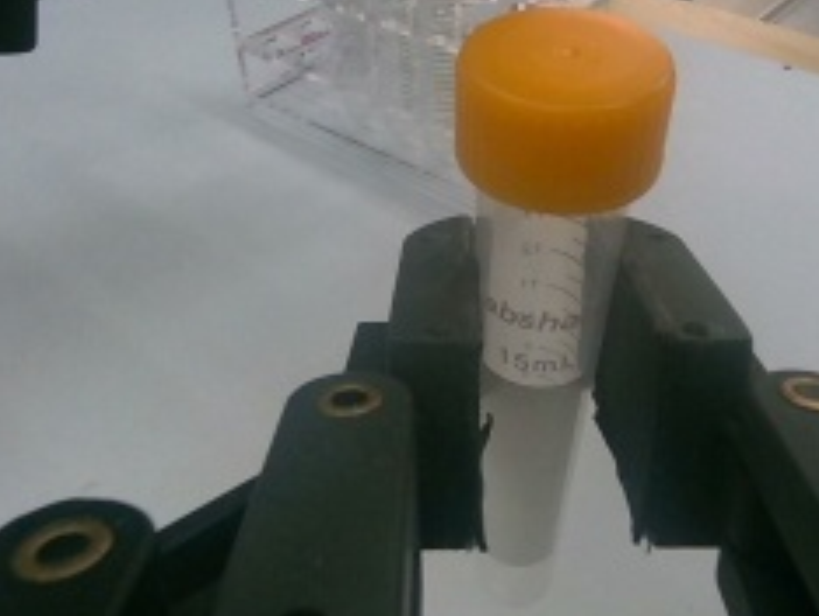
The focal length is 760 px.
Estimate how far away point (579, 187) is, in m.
0.065
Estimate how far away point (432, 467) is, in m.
0.077
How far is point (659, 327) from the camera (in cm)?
7.7
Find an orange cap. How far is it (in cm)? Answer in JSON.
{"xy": [561, 68], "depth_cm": 6.2}
